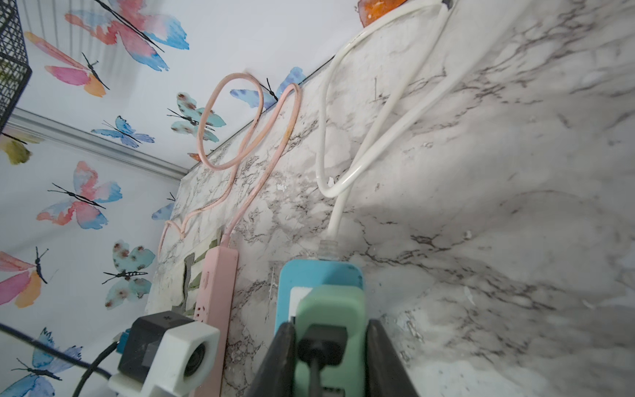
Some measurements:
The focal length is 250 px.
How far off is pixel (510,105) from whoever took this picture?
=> 13.5 centimetres
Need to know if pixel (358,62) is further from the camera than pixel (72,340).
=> No
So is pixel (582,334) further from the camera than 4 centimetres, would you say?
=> Yes
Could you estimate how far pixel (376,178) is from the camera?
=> 19.0 centimetres
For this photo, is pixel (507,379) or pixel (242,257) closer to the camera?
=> Pixel (507,379)
